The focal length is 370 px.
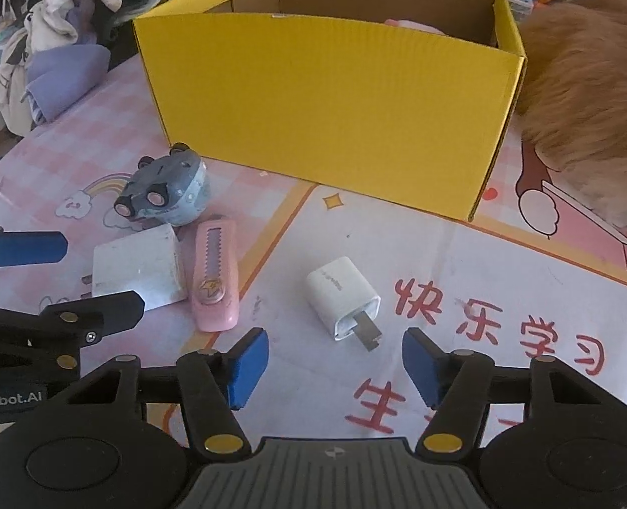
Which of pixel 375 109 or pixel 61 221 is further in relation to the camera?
pixel 61 221

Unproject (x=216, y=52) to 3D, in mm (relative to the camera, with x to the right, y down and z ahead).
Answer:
(-58, -118, 191)

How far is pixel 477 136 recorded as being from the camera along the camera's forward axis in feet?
0.569

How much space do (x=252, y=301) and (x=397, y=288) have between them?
79 mm

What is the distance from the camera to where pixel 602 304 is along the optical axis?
0.183 m

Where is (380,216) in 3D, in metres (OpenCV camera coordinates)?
(0.042, -0.024, 0.231)

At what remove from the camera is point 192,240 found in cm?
22.5

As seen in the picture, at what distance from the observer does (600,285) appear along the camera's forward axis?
19.1 cm

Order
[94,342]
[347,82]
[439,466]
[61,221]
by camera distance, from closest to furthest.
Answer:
1. [439,466]
2. [94,342]
3. [347,82]
4. [61,221]

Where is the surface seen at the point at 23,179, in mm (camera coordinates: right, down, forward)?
(-291, -72, 283)

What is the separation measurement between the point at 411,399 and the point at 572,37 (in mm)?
300

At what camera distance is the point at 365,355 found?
7.03 inches

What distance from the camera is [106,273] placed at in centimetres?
18.1

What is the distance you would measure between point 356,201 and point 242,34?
126 millimetres

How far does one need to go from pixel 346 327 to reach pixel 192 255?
0.342ft

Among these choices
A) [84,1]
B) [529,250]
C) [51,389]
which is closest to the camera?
[51,389]

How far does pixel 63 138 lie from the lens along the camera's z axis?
316mm

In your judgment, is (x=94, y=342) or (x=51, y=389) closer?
(x=51, y=389)

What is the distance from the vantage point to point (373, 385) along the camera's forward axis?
6.65 inches

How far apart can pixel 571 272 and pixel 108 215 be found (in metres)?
0.322

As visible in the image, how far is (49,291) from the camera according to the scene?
0.675 ft

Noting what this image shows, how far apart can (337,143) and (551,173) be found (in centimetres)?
18.4

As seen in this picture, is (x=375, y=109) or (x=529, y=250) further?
(x=529, y=250)
